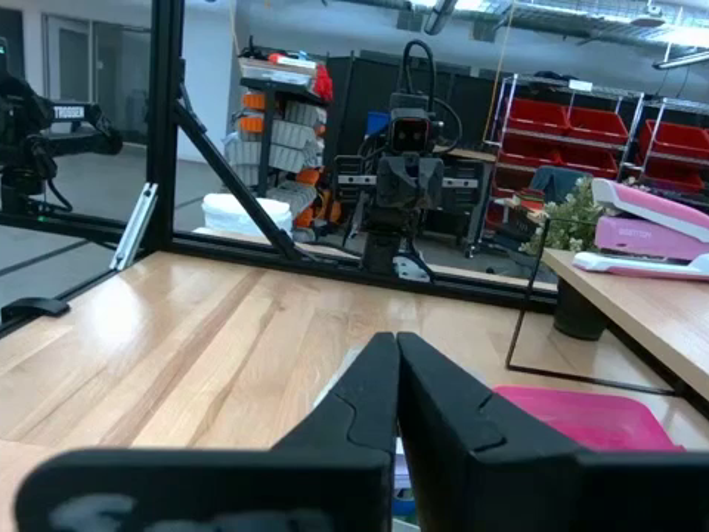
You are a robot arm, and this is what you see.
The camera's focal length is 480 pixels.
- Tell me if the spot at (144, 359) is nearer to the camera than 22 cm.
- no
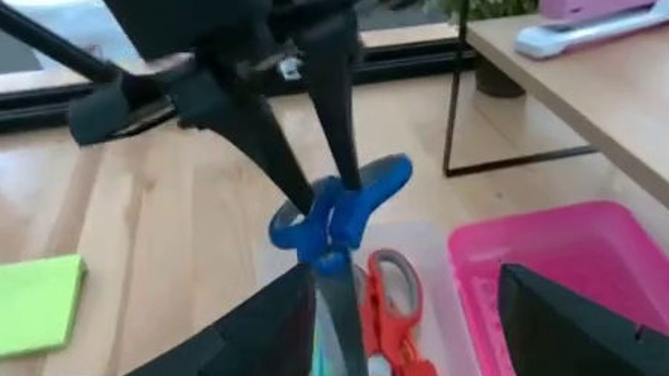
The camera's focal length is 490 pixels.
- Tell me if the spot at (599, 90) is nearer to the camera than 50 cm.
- yes
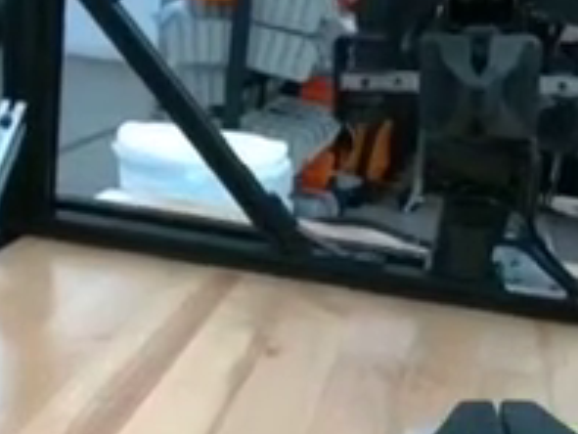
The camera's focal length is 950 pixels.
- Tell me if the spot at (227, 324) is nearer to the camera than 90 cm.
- yes
